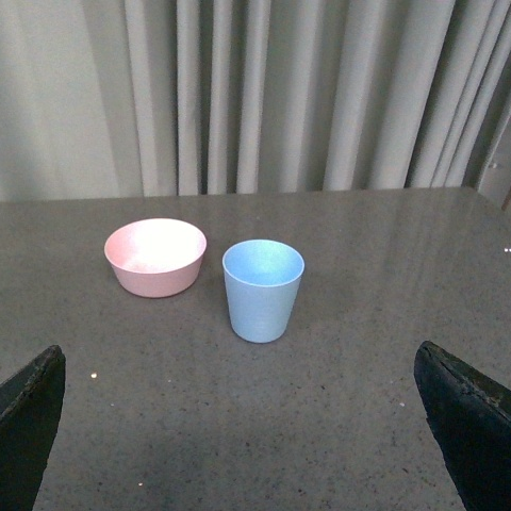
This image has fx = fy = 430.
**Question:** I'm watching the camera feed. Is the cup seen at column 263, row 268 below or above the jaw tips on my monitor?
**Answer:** In the shot, the cup seen at column 263, row 268 is above the jaw tips.

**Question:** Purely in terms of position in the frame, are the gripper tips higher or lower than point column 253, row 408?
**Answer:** The gripper tips are higher in the frame.

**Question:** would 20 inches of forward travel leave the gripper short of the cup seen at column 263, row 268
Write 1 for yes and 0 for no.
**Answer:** 0

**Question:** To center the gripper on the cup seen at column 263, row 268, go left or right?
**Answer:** I'd say right.

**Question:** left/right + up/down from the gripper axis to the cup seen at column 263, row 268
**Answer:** Move the gripper 2.1 inches to the right and 6.4 inches down.

